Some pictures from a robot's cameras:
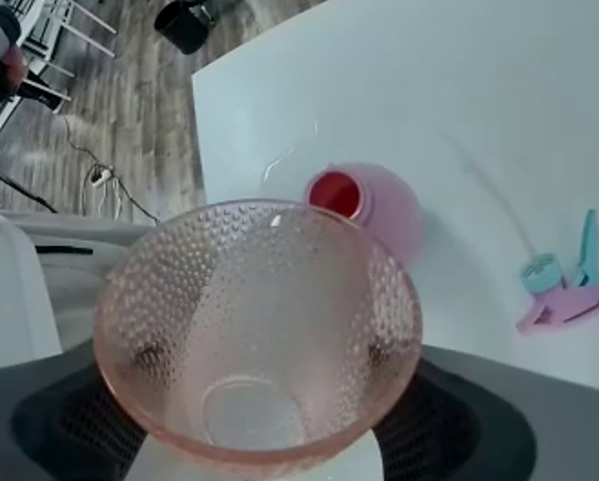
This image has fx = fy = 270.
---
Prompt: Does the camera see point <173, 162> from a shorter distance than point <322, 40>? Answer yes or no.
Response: no

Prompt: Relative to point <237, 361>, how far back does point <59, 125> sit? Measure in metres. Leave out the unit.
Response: 1.88

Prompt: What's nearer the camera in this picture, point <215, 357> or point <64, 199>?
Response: point <215, 357>

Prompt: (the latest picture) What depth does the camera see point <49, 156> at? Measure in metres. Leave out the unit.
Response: 1.98

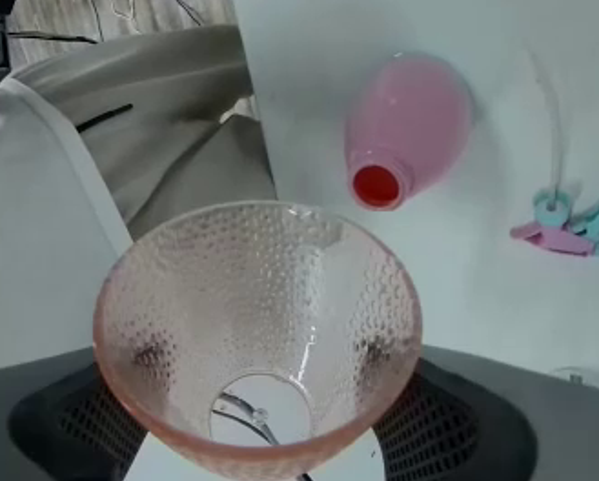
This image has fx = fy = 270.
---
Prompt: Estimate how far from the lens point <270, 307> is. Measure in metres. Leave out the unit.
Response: 0.11

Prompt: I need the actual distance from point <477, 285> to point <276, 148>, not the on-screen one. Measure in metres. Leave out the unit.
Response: 0.29

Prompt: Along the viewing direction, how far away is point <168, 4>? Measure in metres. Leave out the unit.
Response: 0.97

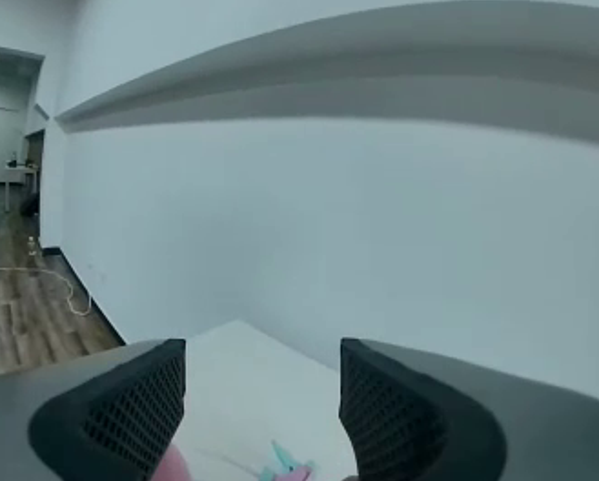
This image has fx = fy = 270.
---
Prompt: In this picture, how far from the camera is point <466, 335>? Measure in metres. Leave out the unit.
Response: 0.51

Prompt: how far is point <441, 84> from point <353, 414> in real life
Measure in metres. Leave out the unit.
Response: 0.60

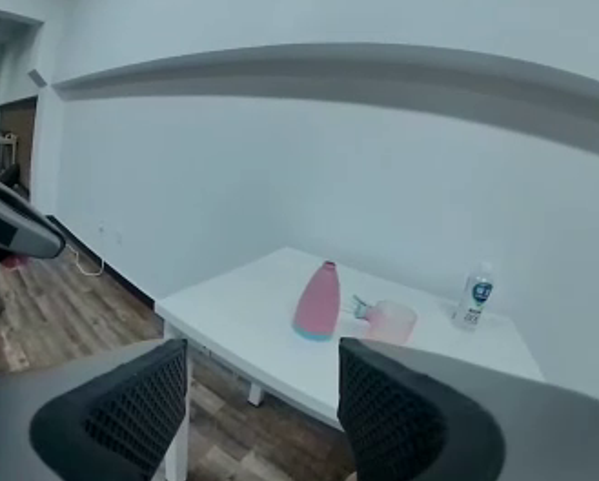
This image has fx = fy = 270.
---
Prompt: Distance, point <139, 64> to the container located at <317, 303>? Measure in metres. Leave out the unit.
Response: 1.60

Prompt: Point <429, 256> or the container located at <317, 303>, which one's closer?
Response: container located at <317, 303>

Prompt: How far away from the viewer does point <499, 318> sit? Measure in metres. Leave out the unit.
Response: 0.80

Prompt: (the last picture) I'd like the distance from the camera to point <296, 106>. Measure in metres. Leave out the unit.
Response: 1.02

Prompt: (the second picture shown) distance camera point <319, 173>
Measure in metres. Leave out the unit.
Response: 0.32

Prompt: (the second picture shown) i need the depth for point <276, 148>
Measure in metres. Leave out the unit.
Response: 0.32

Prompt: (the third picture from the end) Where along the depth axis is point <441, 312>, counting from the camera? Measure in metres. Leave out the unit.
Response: 0.36

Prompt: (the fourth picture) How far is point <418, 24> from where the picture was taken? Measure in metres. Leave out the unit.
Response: 0.66

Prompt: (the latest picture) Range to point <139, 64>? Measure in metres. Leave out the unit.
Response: 1.21

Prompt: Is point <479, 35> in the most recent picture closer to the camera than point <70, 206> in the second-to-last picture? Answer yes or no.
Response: yes

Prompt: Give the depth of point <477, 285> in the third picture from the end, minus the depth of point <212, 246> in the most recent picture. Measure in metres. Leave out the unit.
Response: -1.03

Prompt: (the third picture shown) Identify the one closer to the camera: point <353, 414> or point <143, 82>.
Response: point <353, 414>

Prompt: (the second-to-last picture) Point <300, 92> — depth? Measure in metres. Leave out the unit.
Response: 0.66

